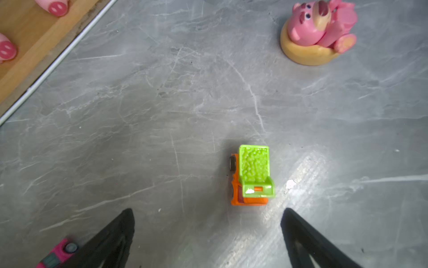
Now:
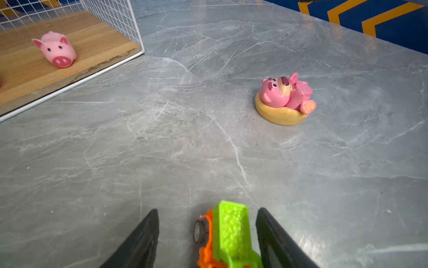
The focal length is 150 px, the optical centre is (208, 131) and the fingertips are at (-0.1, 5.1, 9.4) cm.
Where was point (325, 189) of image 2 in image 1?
[339, 133]
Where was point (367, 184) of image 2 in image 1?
[385, 126]
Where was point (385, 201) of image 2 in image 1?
[397, 142]
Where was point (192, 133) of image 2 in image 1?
[210, 84]
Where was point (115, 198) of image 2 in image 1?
[154, 147]
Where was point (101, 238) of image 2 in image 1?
[152, 175]
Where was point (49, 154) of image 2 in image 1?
[90, 114]
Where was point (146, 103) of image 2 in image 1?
[158, 51]
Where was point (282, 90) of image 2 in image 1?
[316, 22]
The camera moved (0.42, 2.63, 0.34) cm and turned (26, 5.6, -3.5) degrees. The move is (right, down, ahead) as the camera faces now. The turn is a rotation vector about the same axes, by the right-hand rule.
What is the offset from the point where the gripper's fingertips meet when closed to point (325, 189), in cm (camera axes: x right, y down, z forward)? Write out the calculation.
In image 1: (339, 133)
Lens distortion: small, but non-square pixels can throw off triangulation
Depth: about 13.9 cm
Right of the camera: about 10.9 cm
Down from the camera: about 5.0 cm
From the fingertips = (right, down, depth) - fingertips = (10.9, 5.0, 13.9) - (-0.1, 5.1, 9.4) = (11.0, -0.1, 4.5) cm
Between the fingers? no
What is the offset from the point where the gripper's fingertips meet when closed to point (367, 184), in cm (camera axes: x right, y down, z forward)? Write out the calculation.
In image 1: (385, 126)
Lens distortion: small, but non-square pixels can throw off triangulation
Depth: about 14.3 cm
Right of the camera: about 15.1 cm
Down from the camera: about 4.7 cm
From the fingertips = (right, down, depth) - fingertips = (15.1, 4.7, 14.3) - (-0.1, 5.1, 9.4) = (15.2, -0.4, 4.9) cm
Between the fingers? no
